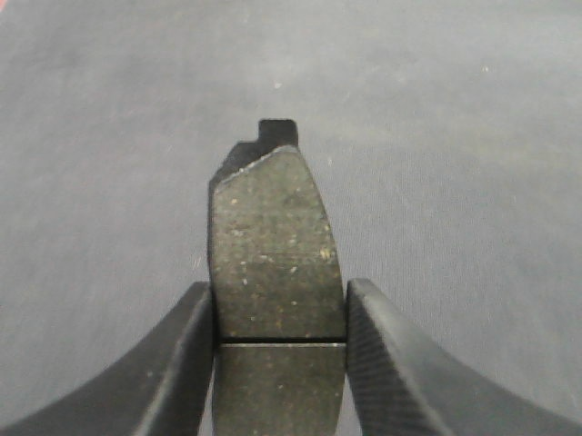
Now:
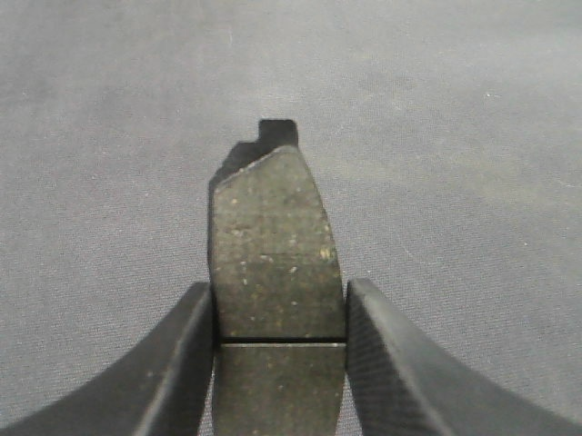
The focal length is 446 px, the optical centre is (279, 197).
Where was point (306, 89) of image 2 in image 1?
[316, 61]
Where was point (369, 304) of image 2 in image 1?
on the gripper
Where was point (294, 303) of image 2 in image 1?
moved
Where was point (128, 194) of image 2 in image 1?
[153, 148]
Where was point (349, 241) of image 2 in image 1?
[353, 190]
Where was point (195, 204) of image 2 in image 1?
[213, 157]
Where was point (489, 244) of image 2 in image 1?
[481, 197]
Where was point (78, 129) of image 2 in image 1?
[106, 92]
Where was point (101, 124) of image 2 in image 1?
[127, 88]
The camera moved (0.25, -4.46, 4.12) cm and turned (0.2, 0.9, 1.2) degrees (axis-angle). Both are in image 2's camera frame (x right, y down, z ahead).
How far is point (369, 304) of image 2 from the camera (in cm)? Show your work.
Same point in image 1: it moves with the camera, so can't triangulate
Estimated depth: about 10.0 cm
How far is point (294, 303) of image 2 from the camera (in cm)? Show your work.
Same point in image 1: it moved, so can't triangulate
Estimated depth: about 11.8 cm
